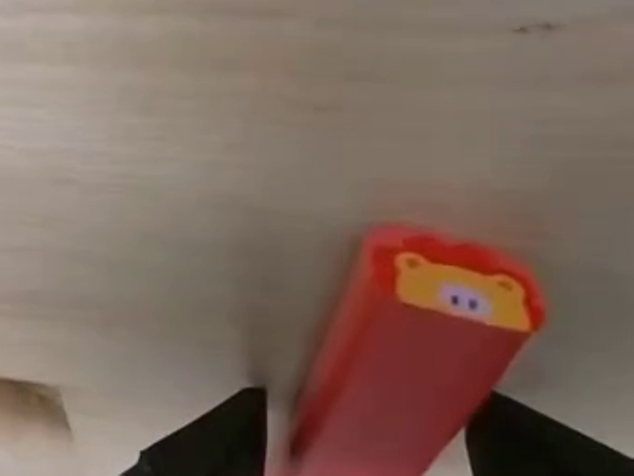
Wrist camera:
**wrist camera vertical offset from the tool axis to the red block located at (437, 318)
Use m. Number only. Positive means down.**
-0.026

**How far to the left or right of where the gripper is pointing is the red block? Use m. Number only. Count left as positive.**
-0.005

